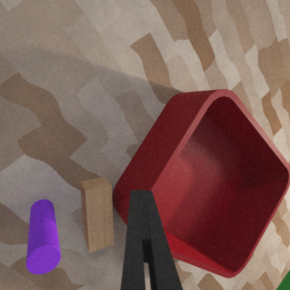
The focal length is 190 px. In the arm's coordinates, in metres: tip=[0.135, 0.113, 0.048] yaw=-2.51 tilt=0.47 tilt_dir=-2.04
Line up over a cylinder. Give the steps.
Cylinder: at (42, 238)
Going straight down, the gripper lands at: (91, 154)
Offset right in the picture: about -0.057 m
Offset up in the picture: about -0.047 m
Picture right, in the arm's axes = (cos(yaw), sin(yaw)) = (cos(-2.51), sin(-2.51)) = (-0.807, -0.590)
Picture up, in the arm's axes = (-sin(yaw), cos(yaw)) = (0.590, -0.807)
Move = offset right * picture right + offset up * picture up = -0.057 * (-0.807, -0.590) + (-0.047) * (0.590, -0.807) = (0.018, 0.072) m
New position = tip + move = (0.135, 0.113) + (0.018, 0.072) = (0.153, 0.185) m
Length of the move = sqrt(0.018^2 + 0.072^2) = 0.074 m
Lined up already (within 0.02 m)? 0.074 >= 0.02, so no
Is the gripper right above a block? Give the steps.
Block: at (97, 213)
Going straight down, the gripper lands at: (91, 154)
Offset right in the picture: about 0.000 m
Offset up in the picture: about -0.062 m
Picture right, in the arm's axes = (cos(yaw), sin(yaw)) = (cos(-2.51), sin(-2.51)) = (-0.807, -0.590)
Picture up, in the arm's axes = (-sin(yaw), cos(yaw)) = (0.590, -0.807)
Move = offset right * picture right + offset up * picture up = 0.000 * (-0.807, -0.590) + (-0.062) * (0.590, -0.807) = (-0.037, 0.050) m
New position = tip + move = (0.135, 0.113) + (-0.037, 0.050) = (0.098, 0.163) m
Length of the move = sqrt((-0.037)^2 + 0.050^2) = 0.062 m
Lined up (within 0.02 m)? 0.062 >= 0.02, so no
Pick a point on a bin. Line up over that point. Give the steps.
Bin: at (208, 179)
Going straight down, the gripper lands at: (91, 154)
Offset right in the picture: about 0.196 m
Offset up in the picture: about -0.059 m
Picture right, in the arm's axes = (cos(yaw), sin(yaw)) = (cos(-2.51), sin(-2.51)) = (-0.807, -0.590)
Picture up, in the arm's axes = (-sin(yaw), cos(yaw)) = (0.590, -0.807)
Move = offset right * picture right + offset up * picture up = 0.196 * (-0.807, -0.590) + (-0.059) * (0.590, -0.807) = (-0.193, -0.068) m
New position = tip + move = (0.135, 0.113) + (-0.193, -0.068) = (-0.058, 0.045) m
Length of the move = sqrt((-0.193)^2 + (-0.068)^2) = 0.205 m
Lined up already (within 0.02 m)? 0.205 >= 0.02, so no
